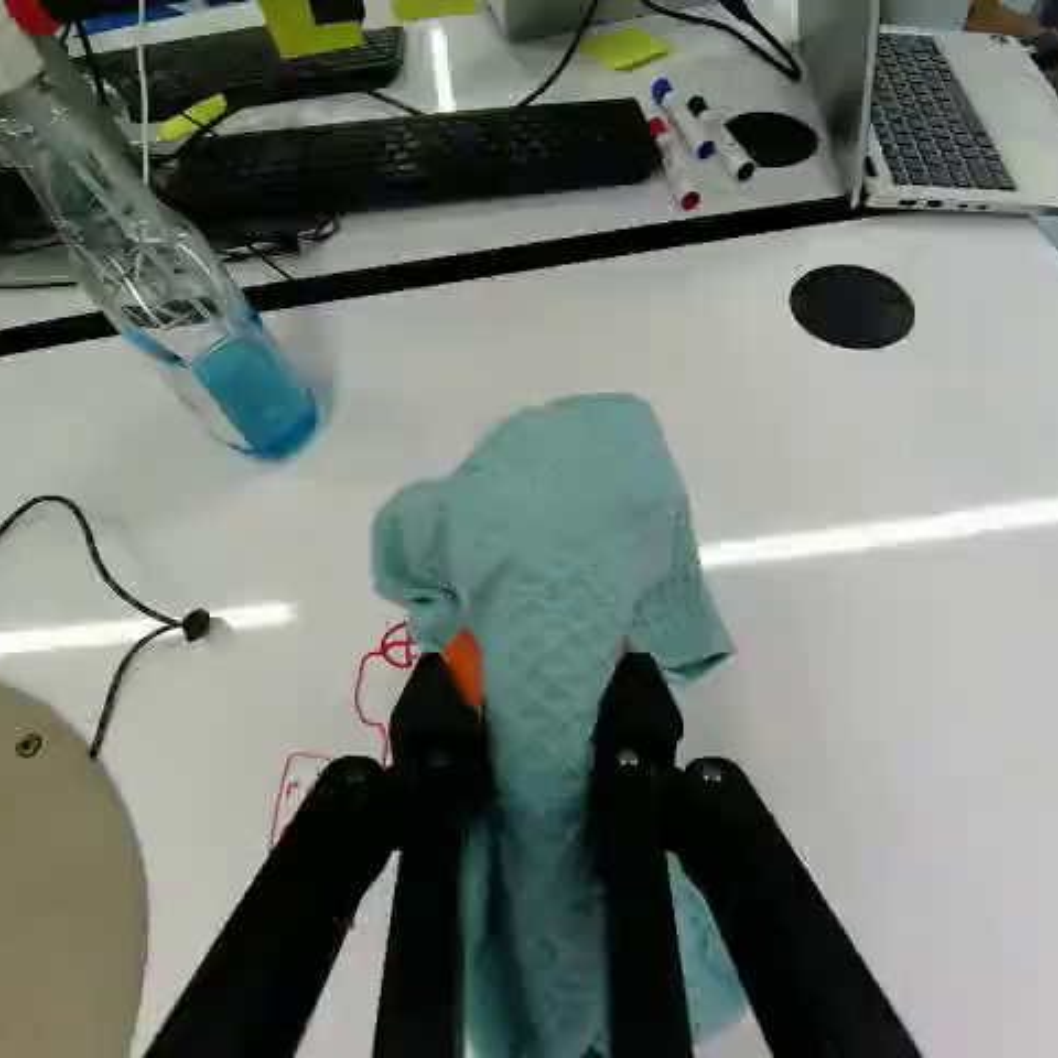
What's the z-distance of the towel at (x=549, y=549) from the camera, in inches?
4.9 in.
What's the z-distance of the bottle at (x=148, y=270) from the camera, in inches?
10.2 in.
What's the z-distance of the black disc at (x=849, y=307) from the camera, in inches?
15.7 in.
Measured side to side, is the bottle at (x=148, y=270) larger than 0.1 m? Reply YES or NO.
NO.
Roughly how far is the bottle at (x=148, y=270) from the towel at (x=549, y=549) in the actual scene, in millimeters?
272 mm.
